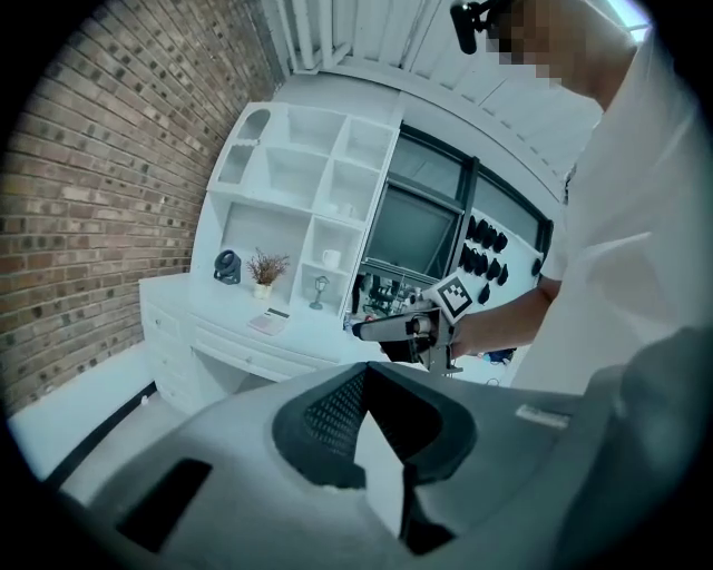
The image puts the calculator at pixel [269, 324] at a depth of fifty-eight centimetres.
The range from the camera to the spot at pixel [230, 202] is ninety-three centimetres.
Going straight from the calculator at pixel [269, 324] to the spot at pixel [390, 225] covers one hundred thirty-six centimetres.
Looking at the spot at pixel [390, 225] and the spot at pixel [324, 336], the one further back is the spot at pixel [390, 225].
The depth of the spot at pixel [443, 357] is twenty-four centimetres.
Measured from the camera, the spot at pixel [340, 168] is eighty-five centimetres away.
Measured from the camera, the spot at pixel [352, 359] is one hundred twenty-eight centimetres away.
The distance between the lens and the spot at pixel [270, 148] is seventy-four centimetres.
